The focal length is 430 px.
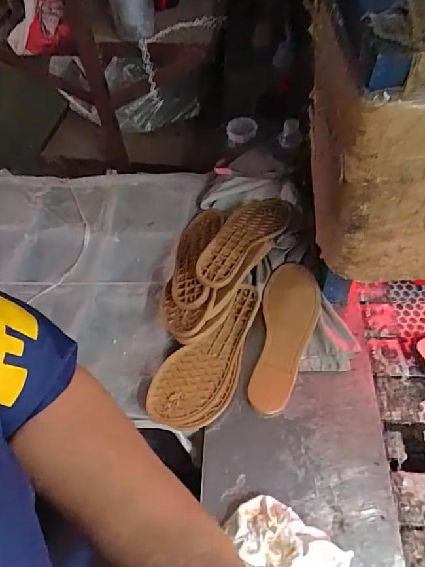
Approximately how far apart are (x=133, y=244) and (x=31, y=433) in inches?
21.40

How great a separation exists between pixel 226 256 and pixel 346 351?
0.222 metres

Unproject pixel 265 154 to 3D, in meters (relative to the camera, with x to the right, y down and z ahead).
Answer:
(0.097, -0.238, 0.786)

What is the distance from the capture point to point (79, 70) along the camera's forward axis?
36.46 inches

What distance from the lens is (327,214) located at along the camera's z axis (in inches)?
23.54

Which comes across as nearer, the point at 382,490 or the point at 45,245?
the point at 382,490

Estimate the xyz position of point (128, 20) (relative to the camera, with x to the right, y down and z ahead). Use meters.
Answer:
(-0.176, -0.550, 0.894)

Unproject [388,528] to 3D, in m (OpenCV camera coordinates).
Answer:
(0.207, 0.289, 0.503)

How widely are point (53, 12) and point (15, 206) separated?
376 mm

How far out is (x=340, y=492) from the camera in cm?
53.0

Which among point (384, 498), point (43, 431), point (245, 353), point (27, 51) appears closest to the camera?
point (43, 431)

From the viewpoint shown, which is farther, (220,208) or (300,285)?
(220,208)

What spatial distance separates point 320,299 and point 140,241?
0.350m

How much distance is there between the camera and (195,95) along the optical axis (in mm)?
1113

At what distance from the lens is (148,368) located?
63.4 centimetres

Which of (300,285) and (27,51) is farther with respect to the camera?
(27,51)

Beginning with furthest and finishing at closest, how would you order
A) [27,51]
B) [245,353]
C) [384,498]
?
[27,51] > [245,353] > [384,498]

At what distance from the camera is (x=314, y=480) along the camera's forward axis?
53.9 centimetres

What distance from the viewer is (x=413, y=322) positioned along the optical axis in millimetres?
673

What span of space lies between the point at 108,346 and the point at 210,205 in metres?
0.317

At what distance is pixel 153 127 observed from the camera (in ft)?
3.794

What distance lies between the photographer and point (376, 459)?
21.25 inches

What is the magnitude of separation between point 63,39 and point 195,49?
0.913ft
